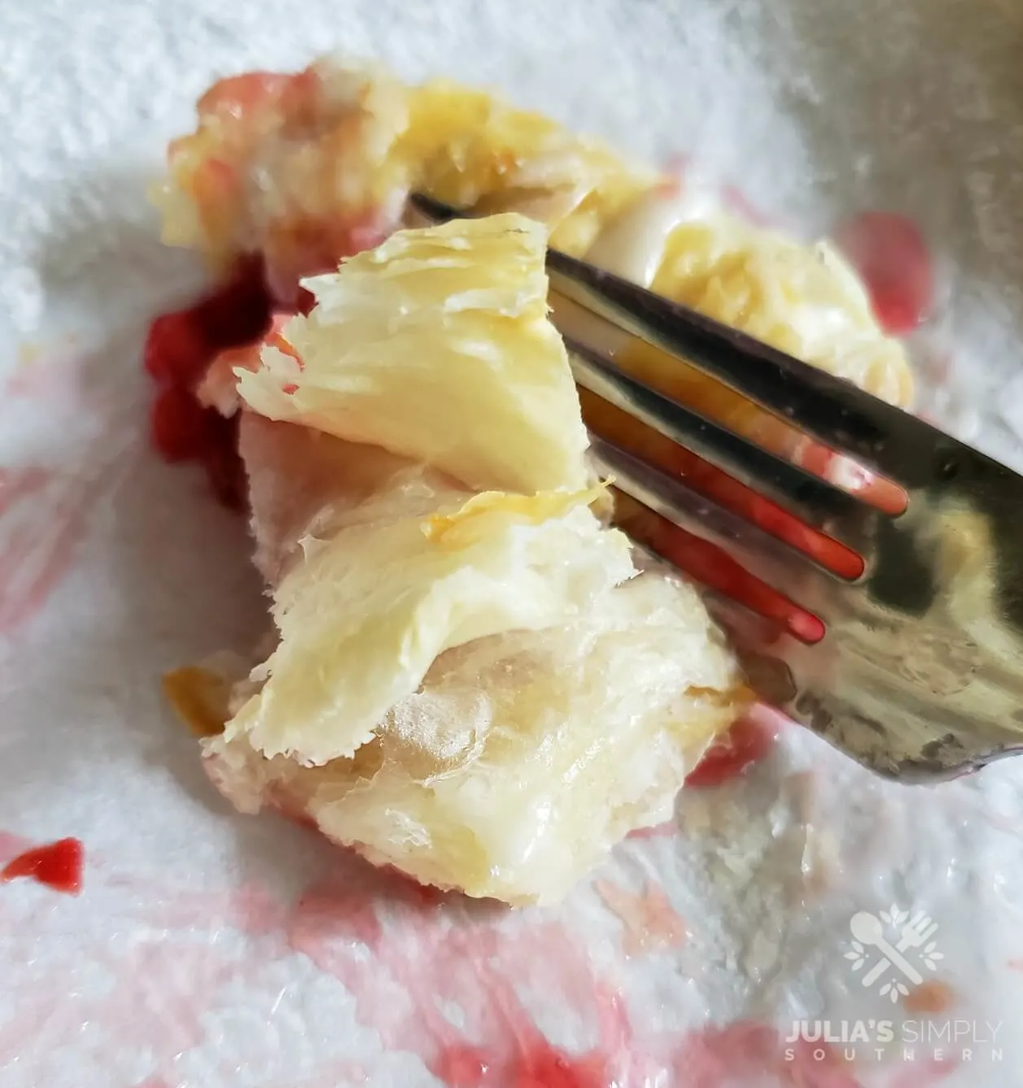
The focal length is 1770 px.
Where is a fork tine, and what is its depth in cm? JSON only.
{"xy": [754, 368], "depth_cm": 13.6}
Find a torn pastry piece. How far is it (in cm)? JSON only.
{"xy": [496, 161], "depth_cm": 14.5}
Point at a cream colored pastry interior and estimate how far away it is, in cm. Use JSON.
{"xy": [465, 478], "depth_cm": 13.1}
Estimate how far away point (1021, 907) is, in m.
0.14
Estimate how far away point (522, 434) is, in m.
0.13
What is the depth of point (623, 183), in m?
0.15
